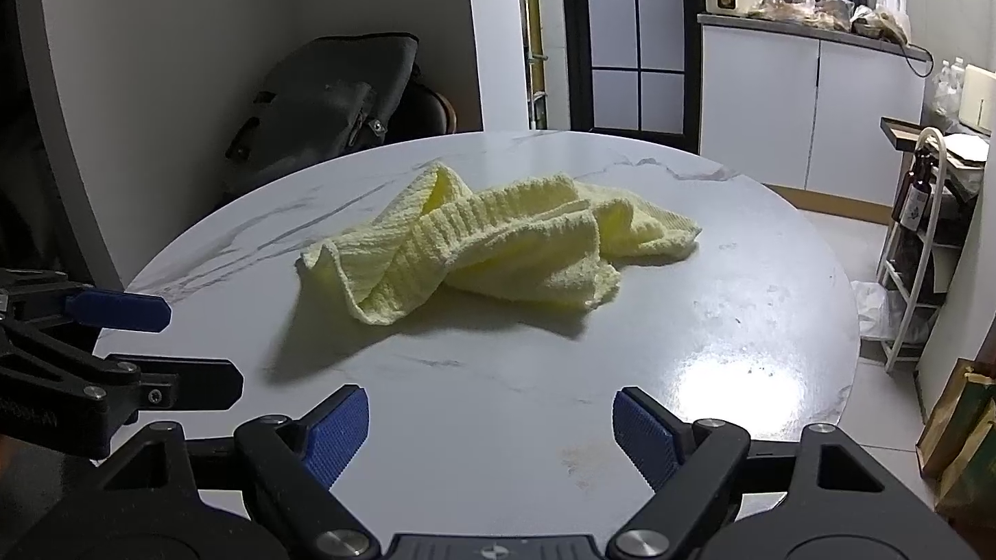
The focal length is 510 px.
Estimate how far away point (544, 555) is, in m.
0.055
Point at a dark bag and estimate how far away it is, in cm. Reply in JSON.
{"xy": [327, 102], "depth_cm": 85.4}
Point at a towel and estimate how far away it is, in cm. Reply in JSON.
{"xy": [548, 238], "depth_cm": 28.4}
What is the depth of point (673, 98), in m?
2.426
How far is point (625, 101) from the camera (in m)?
2.550
